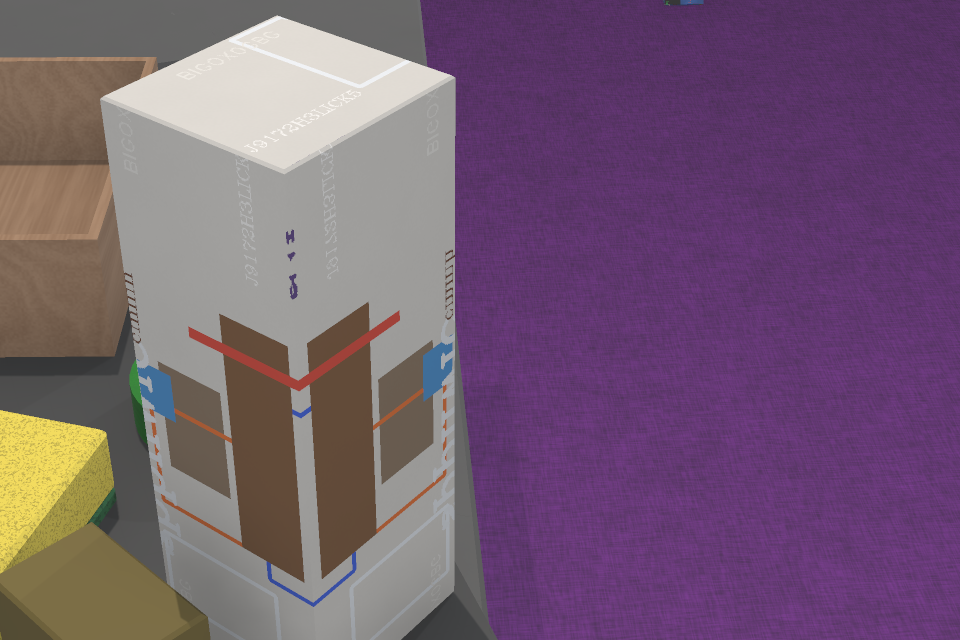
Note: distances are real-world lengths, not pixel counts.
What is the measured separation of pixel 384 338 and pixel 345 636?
4.09 inches

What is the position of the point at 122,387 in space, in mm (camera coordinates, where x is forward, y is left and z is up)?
(639, 145, -27)

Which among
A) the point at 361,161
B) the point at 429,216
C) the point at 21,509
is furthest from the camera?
the point at 21,509

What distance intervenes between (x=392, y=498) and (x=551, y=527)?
1463mm

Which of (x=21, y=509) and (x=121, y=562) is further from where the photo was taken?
(x=21, y=509)

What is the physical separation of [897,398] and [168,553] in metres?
1.78

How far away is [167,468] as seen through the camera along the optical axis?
19.19 inches

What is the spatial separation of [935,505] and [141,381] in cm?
165.7

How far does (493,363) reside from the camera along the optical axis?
2212 millimetres

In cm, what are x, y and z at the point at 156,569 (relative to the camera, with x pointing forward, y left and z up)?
(55.2, 11.3, -8.7)

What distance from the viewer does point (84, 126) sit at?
778 millimetres

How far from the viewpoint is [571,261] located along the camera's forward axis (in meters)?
2.43

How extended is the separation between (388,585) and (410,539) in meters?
0.02

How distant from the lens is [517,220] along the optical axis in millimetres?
2534

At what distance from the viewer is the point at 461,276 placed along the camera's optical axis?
94.32 inches

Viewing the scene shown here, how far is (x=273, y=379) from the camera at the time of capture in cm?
43.1

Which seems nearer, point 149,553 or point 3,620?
point 3,620

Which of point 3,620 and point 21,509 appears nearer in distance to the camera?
point 3,620

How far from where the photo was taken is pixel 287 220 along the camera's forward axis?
396 mm

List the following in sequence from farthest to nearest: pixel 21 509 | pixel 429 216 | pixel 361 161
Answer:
pixel 21 509 → pixel 429 216 → pixel 361 161

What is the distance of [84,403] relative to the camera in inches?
24.80

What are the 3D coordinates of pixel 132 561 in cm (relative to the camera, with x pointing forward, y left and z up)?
(47.3, 10.4, -7.2)

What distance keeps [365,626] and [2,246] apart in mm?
233
